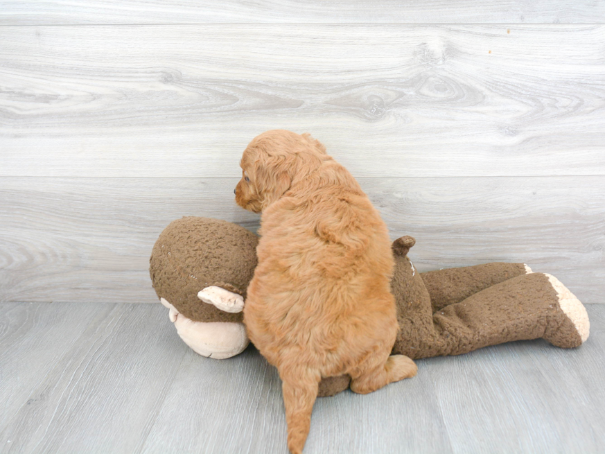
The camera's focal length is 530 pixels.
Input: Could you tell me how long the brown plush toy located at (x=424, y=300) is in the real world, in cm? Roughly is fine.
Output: About 64 cm.
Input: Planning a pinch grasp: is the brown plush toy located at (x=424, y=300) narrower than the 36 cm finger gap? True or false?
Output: True.
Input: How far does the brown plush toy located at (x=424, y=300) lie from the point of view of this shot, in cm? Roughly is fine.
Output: About 80 cm.
